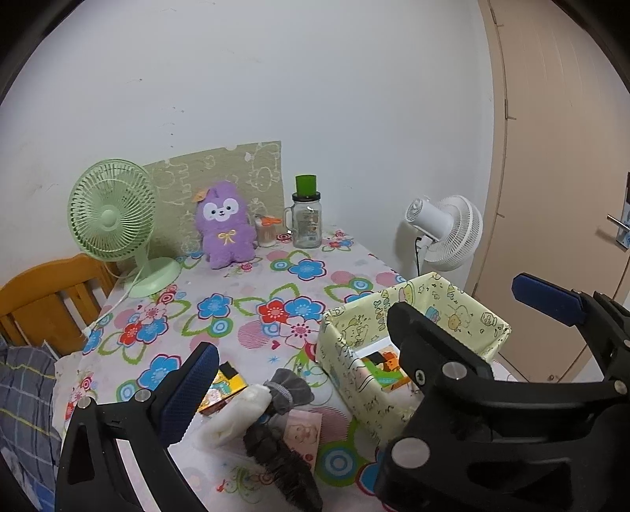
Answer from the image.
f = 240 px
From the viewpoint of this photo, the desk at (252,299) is 45cm away.
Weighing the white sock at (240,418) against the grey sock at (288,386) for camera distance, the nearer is the white sock.
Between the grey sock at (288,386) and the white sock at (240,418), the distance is 8cm.
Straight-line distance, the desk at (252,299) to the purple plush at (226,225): 21cm.
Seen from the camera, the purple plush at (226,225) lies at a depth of 54cm.
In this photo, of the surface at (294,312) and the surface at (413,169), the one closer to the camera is the surface at (294,312).
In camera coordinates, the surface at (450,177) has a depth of 88cm.
